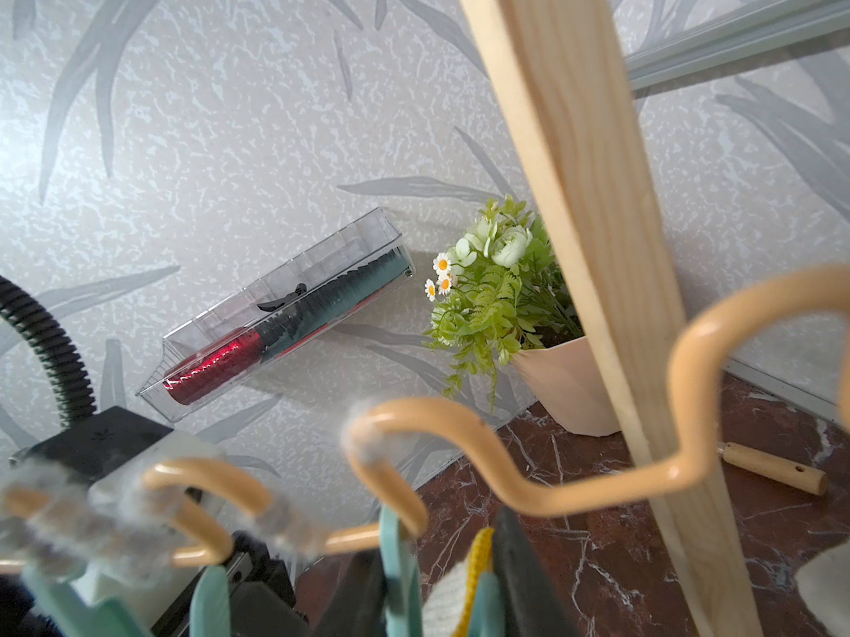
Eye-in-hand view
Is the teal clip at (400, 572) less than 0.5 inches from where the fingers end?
no
